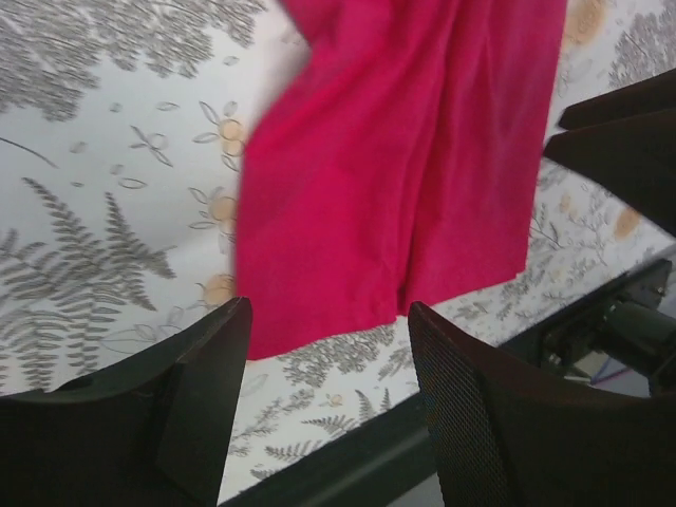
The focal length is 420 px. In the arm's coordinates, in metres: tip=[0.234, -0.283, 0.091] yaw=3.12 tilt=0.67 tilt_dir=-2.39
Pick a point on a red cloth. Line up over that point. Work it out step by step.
Red cloth: at (388, 184)
Where the gripper would land: (256, 240)
Offset right in the picture: about 0.075 m
Offset up in the picture: about 0.021 m
Picture right, in the arm's axes = (cos(yaw), sin(yaw)) = (cos(3.12), sin(3.12)) = (-1.000, 0.022)
Picture up, in the arm's axes = (-sin(yaw), cos(yaw)) = (-0.022, -1.000)
Move = offset right * picture right + offset up * picture up = 0.075 * (-1.000, 0.022) + 0.021 * (-0.022, -1.000) = (-0.075, -0.019) m
Goal = tip + move = (0.234, -0.283) + (-0.075, -0.019) = (0.159, -0.302) m
Length of the move = sqrt((-0.075)^2 + (-0.019)^2) = 0.077 m
Lined up before moving (within 0.02 m)? 0.077 >= 0.02, so no
